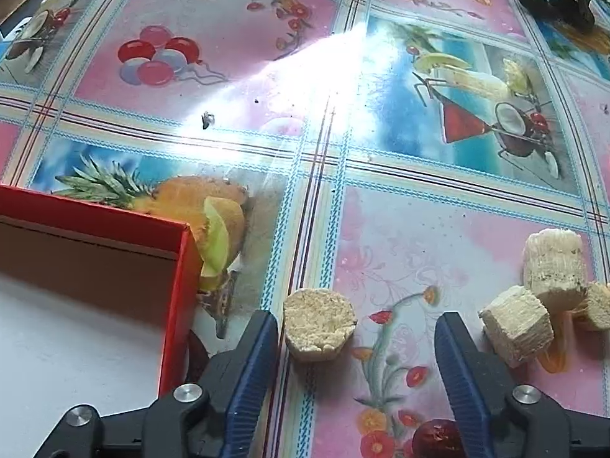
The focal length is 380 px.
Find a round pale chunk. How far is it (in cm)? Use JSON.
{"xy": [320, 322], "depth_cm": 12.0}
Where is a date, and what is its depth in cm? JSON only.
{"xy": [438, 447], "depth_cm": 10.5}
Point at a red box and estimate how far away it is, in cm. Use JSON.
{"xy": [174, 297], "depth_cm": 9.6}
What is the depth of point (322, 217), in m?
0.154
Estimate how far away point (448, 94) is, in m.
0.203
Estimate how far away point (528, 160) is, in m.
0.190
